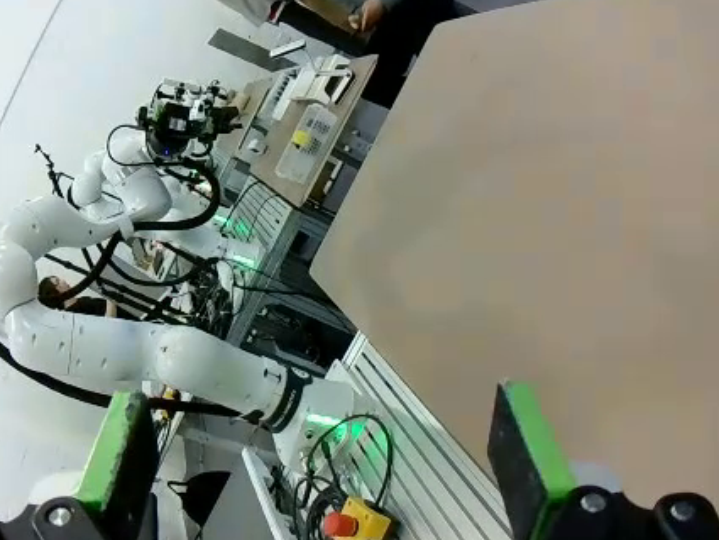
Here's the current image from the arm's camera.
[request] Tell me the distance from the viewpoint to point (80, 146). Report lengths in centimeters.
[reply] 352.6 centimeters
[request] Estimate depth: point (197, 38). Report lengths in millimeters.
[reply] 3537 millimeters
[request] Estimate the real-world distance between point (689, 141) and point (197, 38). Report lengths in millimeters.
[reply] 3544 millimeters
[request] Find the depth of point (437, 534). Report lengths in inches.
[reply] 32.1 inches
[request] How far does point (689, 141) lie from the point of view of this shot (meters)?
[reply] 0.530 meters
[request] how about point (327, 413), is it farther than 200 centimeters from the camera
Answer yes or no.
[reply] no
